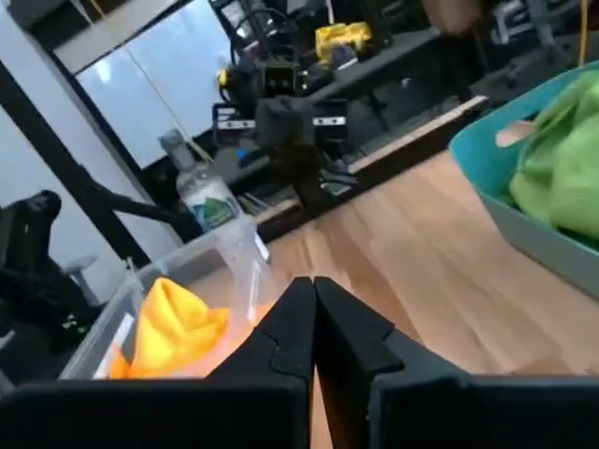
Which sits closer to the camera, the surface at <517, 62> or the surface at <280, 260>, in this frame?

surface at <280, 260>

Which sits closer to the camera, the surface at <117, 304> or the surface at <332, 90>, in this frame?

surface at <117, 304>

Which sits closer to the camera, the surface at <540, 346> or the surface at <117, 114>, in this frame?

surface at <540, 346>

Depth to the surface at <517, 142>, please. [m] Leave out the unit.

0.456

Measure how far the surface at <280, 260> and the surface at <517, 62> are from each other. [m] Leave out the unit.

3.159

